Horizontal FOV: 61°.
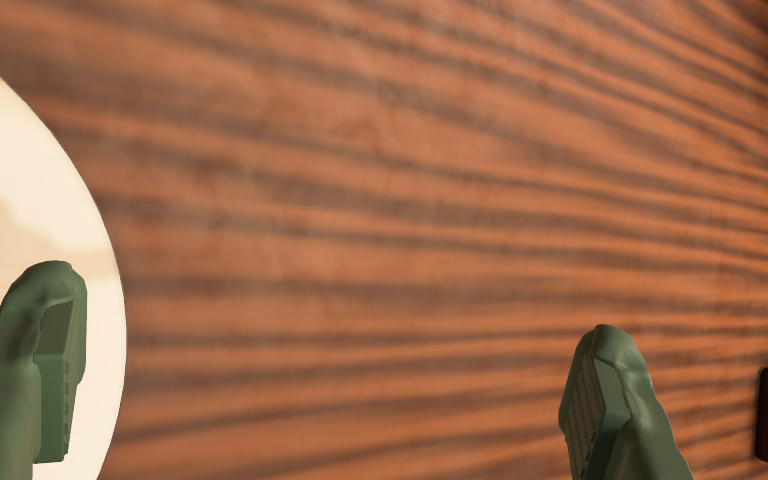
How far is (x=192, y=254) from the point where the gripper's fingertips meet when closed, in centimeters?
17.7

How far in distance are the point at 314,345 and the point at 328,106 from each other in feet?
0.449

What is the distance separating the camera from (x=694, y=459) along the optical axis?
26.51 inches

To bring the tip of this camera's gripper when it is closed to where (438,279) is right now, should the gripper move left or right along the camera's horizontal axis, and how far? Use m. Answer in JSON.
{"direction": "right", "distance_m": 0.048}

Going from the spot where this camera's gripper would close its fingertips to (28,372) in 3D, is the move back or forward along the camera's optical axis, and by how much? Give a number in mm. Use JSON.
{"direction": "back", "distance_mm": 50}

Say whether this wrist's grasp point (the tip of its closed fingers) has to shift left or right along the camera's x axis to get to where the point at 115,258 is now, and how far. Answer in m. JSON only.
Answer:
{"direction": "left", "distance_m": 0.106}

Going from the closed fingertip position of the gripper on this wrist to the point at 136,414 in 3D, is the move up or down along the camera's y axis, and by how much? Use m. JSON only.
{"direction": "down", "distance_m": 0.056}

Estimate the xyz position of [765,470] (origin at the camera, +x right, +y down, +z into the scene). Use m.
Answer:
(0.458, 0.277, 0.787)

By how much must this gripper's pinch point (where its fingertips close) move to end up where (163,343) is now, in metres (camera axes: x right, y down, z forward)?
(-0.096, 0.022, 0.149)

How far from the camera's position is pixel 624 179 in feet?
1.841

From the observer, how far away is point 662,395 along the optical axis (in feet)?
2.050

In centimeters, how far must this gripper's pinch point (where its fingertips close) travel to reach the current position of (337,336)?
21.5

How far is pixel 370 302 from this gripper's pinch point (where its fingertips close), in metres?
0.226

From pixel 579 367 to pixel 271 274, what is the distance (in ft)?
0.714

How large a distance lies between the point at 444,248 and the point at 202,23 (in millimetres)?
205

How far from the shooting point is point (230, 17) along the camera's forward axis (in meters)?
0.333

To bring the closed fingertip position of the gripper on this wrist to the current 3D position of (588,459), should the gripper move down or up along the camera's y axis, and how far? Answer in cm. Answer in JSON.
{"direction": "down", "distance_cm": 2.0}

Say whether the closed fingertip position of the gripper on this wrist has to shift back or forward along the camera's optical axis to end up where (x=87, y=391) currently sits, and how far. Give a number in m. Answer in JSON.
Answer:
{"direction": "forward", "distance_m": 0.112}

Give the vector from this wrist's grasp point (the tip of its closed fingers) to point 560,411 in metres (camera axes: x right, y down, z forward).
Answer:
(0.060, 0.018, 0.004)

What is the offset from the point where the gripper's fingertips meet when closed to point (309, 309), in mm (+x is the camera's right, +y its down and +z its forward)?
(-30, 11, 199)
